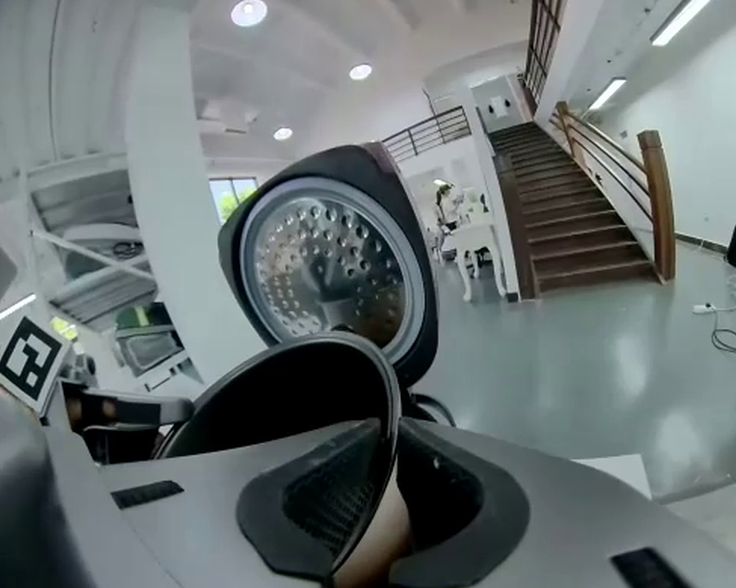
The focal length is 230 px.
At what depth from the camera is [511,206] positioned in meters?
1.65

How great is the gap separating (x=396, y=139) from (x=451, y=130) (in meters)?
1.35

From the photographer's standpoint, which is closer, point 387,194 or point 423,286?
point 387,194

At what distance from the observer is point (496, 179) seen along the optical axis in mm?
1653

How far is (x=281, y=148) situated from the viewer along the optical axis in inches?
232.86

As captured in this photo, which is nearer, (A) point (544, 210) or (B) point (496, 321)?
(B) point (496, 321)

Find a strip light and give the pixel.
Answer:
[691, 9]

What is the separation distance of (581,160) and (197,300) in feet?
14.33

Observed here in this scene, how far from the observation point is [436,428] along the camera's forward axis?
0.09 meters

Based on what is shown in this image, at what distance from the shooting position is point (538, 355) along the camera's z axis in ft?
3.90

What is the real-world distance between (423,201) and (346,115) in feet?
10.05

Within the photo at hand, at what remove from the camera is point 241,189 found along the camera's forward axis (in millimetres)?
5756

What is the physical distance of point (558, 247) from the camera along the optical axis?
1.90 m

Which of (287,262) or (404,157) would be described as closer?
(287,262)

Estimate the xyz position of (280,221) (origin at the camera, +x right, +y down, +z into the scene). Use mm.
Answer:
(-93, -77, 231)

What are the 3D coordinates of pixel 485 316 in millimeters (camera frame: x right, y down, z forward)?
(1089, 202, 1935)

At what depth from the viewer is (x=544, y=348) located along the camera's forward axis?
1.22m

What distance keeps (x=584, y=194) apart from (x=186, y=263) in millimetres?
3757
